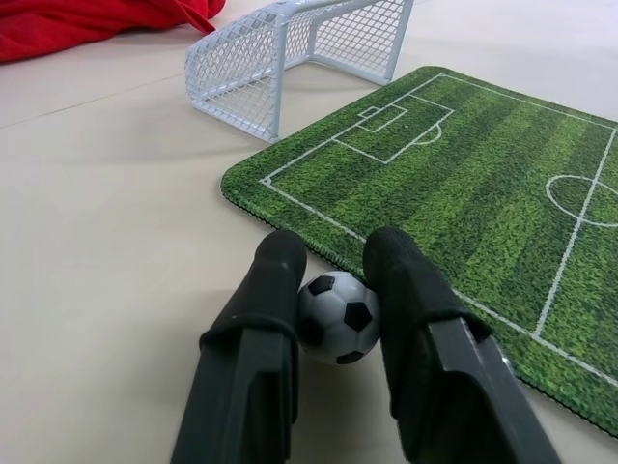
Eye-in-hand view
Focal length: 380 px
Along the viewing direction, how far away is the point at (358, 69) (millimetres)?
239 millimeters

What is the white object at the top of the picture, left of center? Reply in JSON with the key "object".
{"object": "toy goal with a net"}

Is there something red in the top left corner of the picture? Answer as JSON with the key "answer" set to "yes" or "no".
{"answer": "yes"}

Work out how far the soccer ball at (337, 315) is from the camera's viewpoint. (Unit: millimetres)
81 millimeters

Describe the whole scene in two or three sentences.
Two black gripper fingers are around a small black-and-white soccer ball on a pale surface. Beyond them are a green mat printed with white soccer field markings and a small white goal with a net. A piece of red fabric lies in the top left corner.

